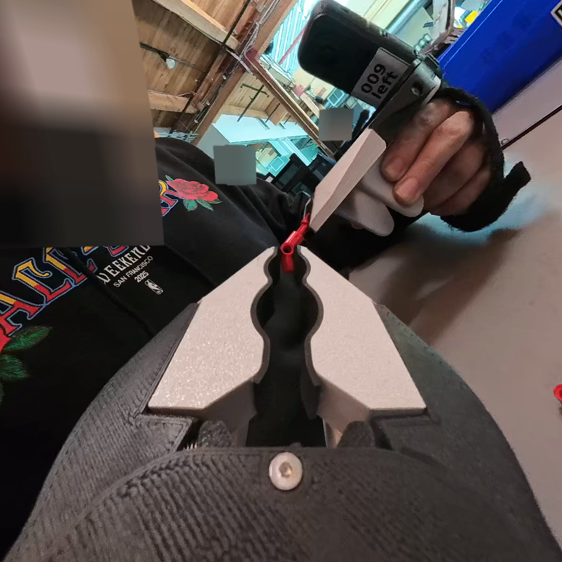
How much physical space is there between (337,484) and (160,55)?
4730 mm

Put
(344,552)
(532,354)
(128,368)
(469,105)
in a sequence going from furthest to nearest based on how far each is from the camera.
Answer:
(469,105), (532,354), (128,368), (344,552)

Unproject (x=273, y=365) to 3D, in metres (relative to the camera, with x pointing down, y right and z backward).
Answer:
(0.071, -0.006, -0.239)

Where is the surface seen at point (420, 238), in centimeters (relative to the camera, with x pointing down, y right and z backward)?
(-4.6, 14.9, -29.7)

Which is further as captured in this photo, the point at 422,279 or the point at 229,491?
the point at 422,279

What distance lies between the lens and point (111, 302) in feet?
0.744

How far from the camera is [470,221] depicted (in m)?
0.212

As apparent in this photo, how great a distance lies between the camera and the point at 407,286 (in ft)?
0.811

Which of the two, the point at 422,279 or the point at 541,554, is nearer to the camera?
the point at 541,554

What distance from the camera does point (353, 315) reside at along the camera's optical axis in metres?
0.090

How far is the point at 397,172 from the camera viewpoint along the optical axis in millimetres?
165

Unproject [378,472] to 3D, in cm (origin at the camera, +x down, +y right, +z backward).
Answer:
(3.4, 1.7, -5.0)

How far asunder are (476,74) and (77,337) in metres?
0.569

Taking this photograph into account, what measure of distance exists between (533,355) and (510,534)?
114mm

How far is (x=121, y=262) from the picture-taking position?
0.246 m

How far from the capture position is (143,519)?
0.148 ft

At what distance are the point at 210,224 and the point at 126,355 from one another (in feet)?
0.496

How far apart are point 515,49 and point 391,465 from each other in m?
0.557

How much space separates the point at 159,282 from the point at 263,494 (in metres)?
0.235

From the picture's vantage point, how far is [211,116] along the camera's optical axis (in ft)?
14.778

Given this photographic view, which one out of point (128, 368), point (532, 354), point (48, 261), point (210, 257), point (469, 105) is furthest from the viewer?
point (210, 257)

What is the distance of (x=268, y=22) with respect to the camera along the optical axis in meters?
4.167

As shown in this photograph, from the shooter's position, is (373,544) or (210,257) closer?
(373,544)
